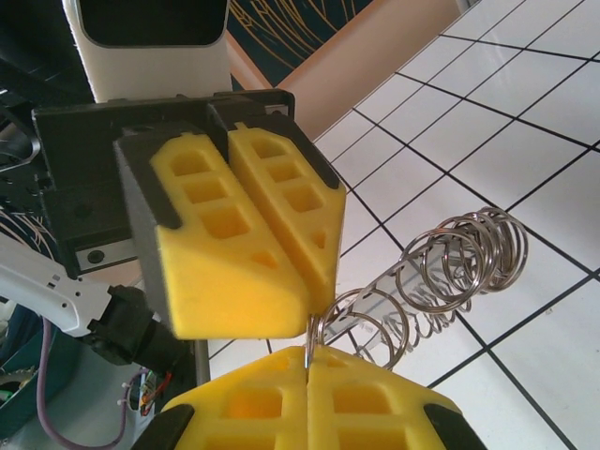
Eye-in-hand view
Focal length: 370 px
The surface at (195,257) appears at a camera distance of 8.1 cm.
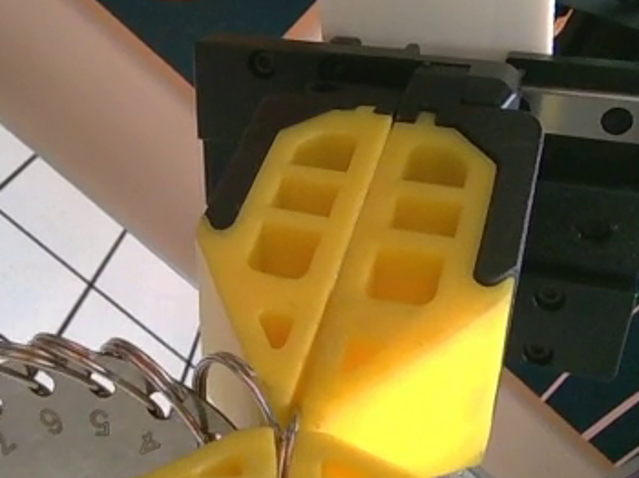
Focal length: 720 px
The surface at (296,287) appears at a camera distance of 10.7 cm.
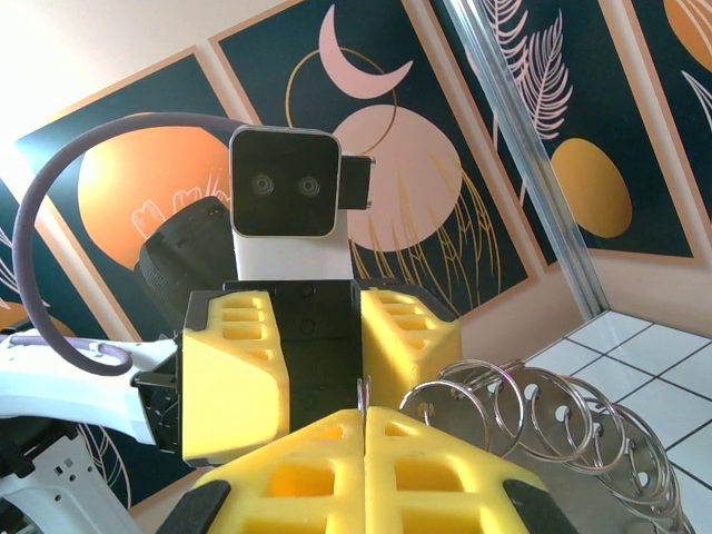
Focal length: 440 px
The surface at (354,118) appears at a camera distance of 74.6 cm.
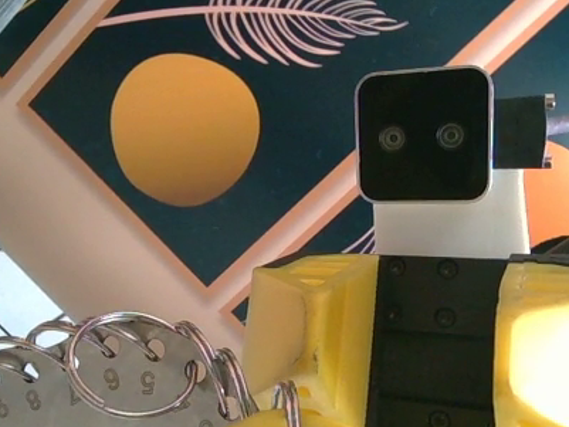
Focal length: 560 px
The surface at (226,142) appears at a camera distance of 66.5 cm.
